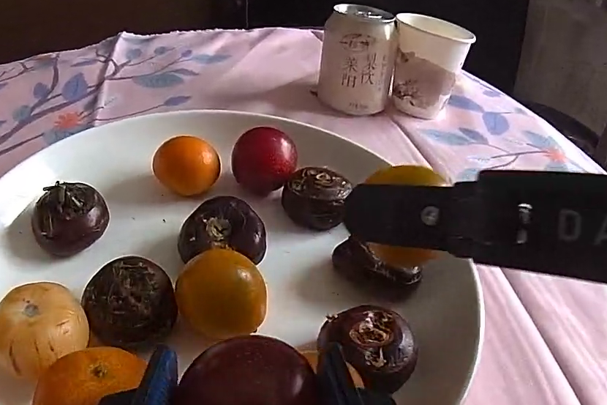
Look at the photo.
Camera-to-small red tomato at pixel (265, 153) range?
0.252 m.
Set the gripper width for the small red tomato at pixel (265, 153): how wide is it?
0.036 m.
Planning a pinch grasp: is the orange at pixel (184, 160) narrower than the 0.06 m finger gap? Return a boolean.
True
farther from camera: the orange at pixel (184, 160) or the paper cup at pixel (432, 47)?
The paper cup.
